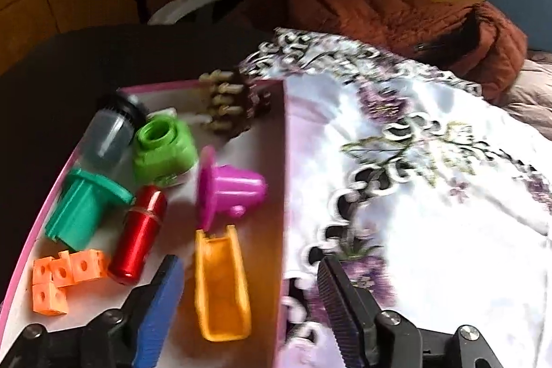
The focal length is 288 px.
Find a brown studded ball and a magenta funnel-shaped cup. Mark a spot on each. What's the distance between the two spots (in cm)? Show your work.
Brown studded ball: at (233, 106), depth ~ 22.5 cm
Magenta funnel-shaped cup: at (228, 190), depth ~ 17.9 cm
Difference in the image plane ~ 6.7 cm
Depth difference = 22.5 - 17.9 = 4.6 cm
Total distance = sqrt(difference in the image plane**2 + depth difference**2) = sqrt(6.7**2 + 4.6**2) = 8.1 cm
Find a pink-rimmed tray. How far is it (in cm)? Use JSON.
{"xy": [19, 279], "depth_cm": 15.4}
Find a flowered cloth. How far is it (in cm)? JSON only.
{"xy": [463, 195], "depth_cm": 20.8}
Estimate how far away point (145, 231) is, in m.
0.182
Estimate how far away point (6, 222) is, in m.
0.222
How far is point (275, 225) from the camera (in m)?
0.198
